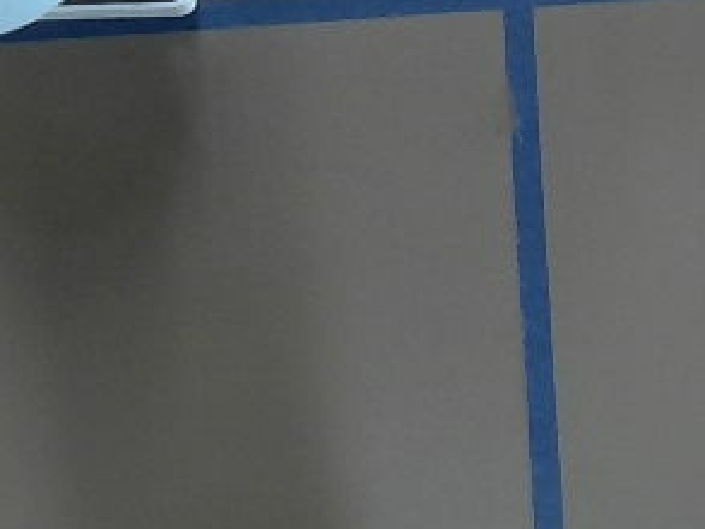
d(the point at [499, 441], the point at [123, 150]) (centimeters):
15.7
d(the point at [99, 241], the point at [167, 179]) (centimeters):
3.1
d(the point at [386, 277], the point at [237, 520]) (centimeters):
9.5
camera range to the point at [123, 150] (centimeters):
37.4
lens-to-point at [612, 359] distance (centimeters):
36.2
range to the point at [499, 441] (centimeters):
36.7
